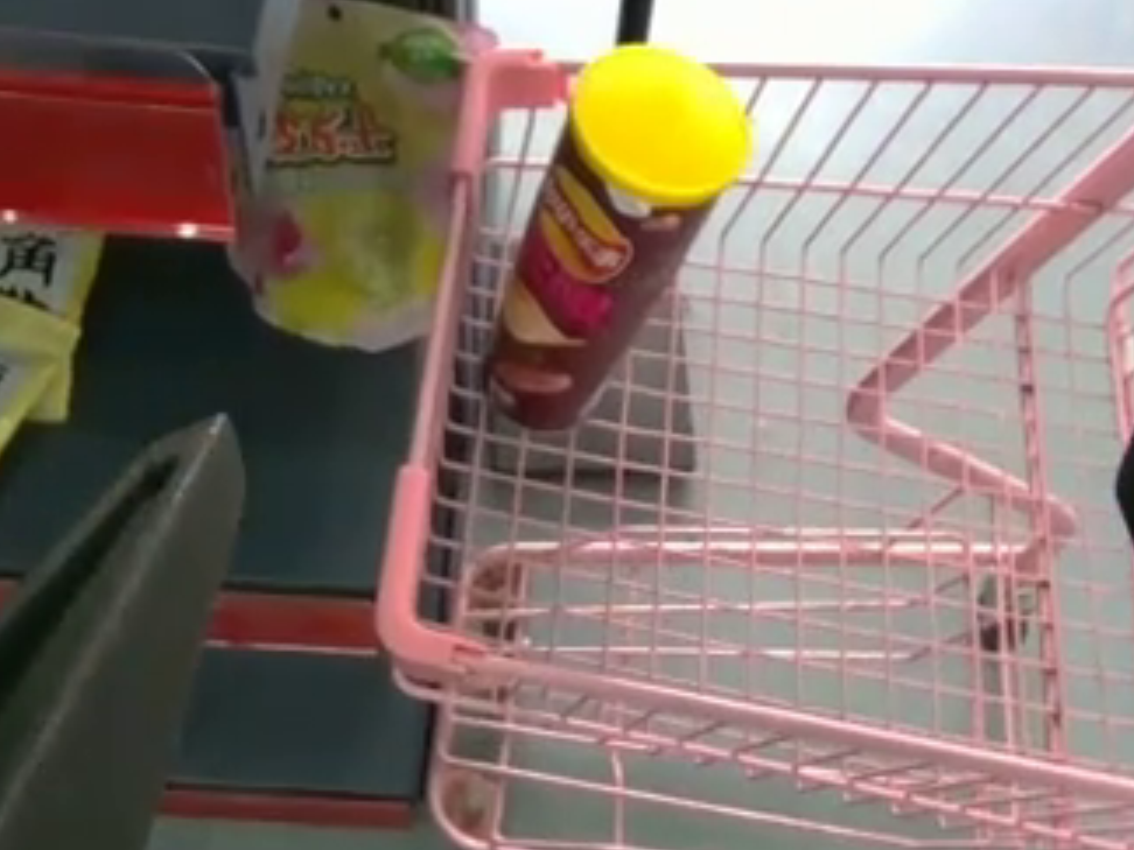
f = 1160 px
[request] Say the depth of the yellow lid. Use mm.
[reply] 422
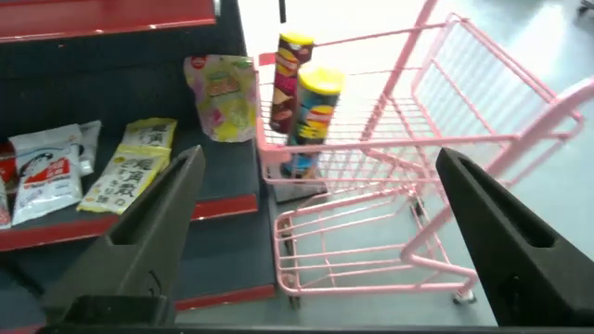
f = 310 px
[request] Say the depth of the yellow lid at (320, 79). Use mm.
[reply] 411
